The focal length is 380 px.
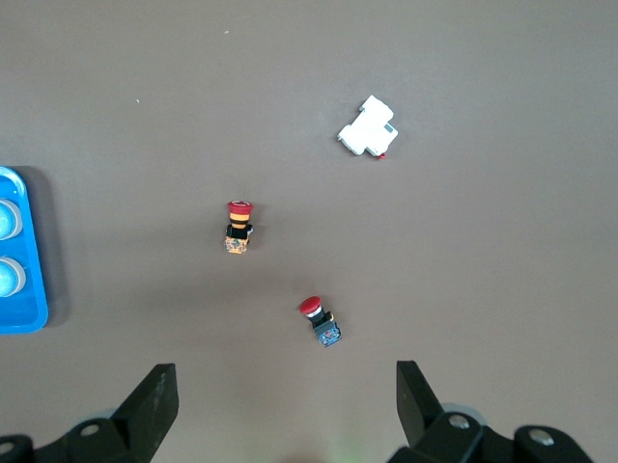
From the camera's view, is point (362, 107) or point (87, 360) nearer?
point (362, 107)

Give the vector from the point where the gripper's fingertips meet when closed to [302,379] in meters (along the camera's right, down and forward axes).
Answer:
(-0.004, 0.196, 0.487)

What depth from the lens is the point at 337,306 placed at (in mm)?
627

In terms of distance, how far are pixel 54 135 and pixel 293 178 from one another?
1.215 feet

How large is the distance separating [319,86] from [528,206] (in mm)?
386

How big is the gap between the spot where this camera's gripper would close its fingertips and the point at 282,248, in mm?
445

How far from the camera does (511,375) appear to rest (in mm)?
657

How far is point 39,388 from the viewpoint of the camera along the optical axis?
64.3cm

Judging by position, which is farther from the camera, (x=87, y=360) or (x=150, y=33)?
(x=87, y=360)

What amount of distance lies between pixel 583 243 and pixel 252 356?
0.59 metres

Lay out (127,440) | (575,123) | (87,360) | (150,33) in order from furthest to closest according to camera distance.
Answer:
(87,360) > (575,123) > (150,33) > (127,440)

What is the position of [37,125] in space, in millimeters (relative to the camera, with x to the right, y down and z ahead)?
(-417, -163, 563)

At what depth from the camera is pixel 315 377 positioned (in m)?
0.65

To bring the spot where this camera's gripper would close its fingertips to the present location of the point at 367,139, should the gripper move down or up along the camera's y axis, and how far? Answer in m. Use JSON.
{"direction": "up", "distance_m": 0.196}

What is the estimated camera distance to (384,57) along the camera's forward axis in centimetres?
55.4

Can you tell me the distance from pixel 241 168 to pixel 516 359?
1.879 feet

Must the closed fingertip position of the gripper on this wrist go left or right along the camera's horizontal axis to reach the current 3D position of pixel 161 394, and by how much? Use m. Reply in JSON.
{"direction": "left", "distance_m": 0.043}

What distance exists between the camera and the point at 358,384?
65.5 centimetres

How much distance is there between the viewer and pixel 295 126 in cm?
57.1

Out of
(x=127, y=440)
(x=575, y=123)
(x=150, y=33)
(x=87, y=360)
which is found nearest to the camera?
(x=127, y=440)

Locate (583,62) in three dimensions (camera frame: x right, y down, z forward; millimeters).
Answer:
(412, -259, 560)

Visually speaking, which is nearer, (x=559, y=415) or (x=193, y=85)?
(x=193, y=85)

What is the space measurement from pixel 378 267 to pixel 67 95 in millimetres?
547

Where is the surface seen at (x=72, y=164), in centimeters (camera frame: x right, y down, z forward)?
(-37.0, -10.7, 57.5)

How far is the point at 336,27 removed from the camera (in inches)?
21.46

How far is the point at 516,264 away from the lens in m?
0.62

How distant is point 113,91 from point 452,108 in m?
0.51
